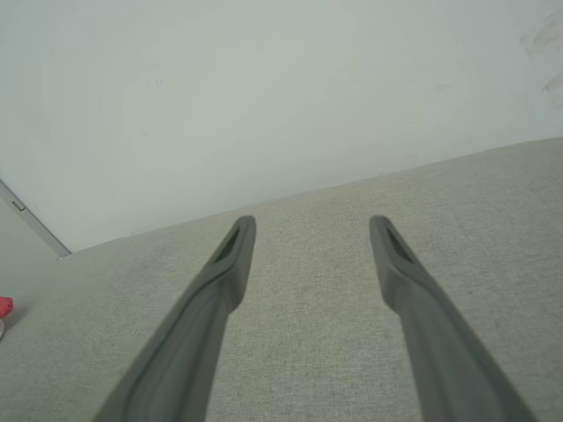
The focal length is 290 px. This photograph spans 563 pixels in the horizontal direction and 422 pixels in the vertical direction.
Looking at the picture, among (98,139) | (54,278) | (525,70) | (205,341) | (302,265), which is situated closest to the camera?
(205,341)

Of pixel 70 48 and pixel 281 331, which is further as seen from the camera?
pixel 70 48

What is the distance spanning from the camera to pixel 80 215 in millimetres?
903

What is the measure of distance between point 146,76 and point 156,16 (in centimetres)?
12.1

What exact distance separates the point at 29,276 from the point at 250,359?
0.988 metres

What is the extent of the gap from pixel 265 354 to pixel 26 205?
1.040 m

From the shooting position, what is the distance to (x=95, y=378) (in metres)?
0.309

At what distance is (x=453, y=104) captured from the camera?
20.66 inches

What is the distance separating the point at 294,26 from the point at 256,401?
568 mm

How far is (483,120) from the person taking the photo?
527mm

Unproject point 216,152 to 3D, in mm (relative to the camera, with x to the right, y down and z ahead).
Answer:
(-153, -140, 687)

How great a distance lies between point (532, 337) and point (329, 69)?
1.701 ft

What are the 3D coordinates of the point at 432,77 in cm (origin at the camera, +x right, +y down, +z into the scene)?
(28.5, -25.3, 50.9)

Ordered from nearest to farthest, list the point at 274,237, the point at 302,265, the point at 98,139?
the point at 302,265
the point at 274,237
the point at 98,139

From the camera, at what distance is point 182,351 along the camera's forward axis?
0.064 m

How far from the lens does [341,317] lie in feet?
0.831

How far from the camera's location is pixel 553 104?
19.06 inches

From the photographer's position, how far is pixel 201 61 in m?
0.582

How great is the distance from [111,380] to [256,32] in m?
0.572

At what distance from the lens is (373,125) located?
58.0 centimetres

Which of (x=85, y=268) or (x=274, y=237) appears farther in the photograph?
(x=85, y=268)

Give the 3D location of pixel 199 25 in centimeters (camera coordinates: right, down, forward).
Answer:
(-15.5, -35.3, 54.6)

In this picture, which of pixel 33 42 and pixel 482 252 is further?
pixel 33 42
